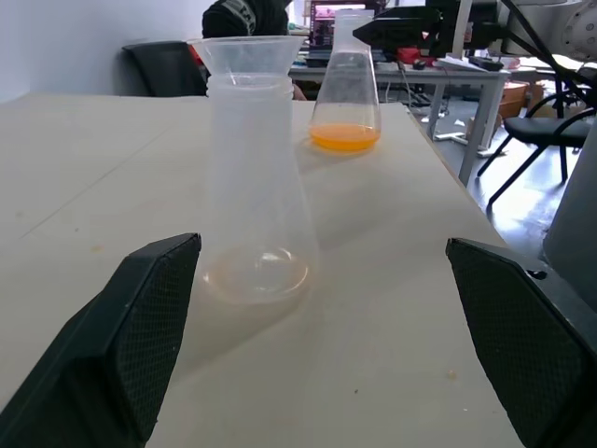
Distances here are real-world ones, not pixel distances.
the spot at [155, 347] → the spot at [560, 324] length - 0.073 m
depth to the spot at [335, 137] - 0.467 m
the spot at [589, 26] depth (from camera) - 0.331 m
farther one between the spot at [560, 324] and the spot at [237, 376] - The spot at [237, 376]
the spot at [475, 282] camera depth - 0.089 m
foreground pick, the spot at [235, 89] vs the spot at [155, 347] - The spot at [155, 347]
